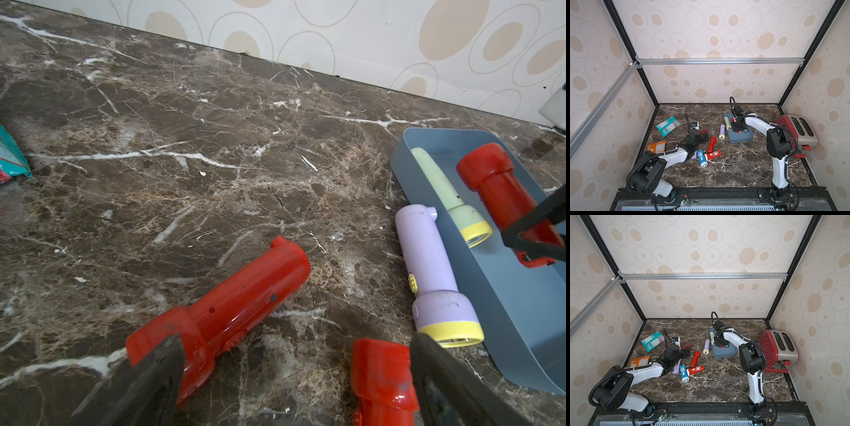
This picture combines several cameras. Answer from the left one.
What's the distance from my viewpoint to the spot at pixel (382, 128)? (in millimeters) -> 349 mm.
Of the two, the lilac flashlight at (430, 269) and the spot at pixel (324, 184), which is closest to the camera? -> The lilac flashlight at (430, 269).
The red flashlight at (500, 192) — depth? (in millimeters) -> 231 mm.
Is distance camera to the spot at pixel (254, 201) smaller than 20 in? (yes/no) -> Yes.
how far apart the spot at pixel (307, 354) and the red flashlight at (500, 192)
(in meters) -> 0.242 m.
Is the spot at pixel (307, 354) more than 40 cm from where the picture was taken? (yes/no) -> No.
